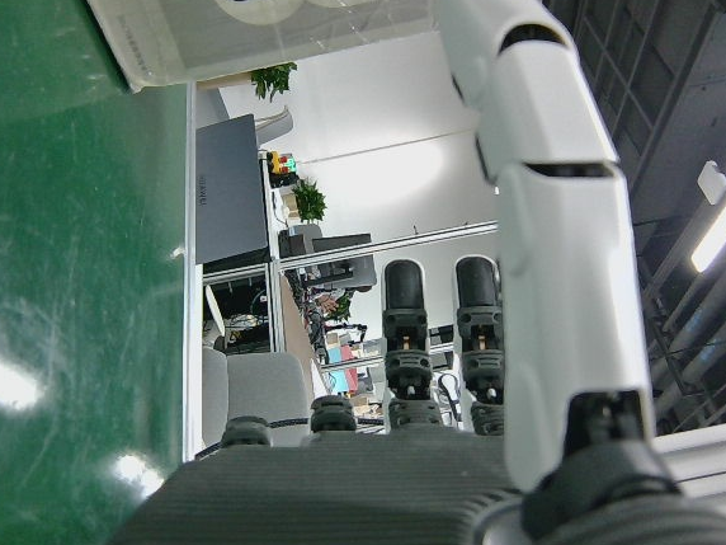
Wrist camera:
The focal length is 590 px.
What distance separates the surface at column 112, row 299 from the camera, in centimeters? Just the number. 25.5
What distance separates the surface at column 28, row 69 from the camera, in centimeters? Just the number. 22.8
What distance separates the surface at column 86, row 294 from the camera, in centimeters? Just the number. 23.4
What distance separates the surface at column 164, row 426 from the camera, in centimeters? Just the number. 27.9
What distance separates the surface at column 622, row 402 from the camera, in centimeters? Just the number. 13.4
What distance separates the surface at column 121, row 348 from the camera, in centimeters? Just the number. 25.3
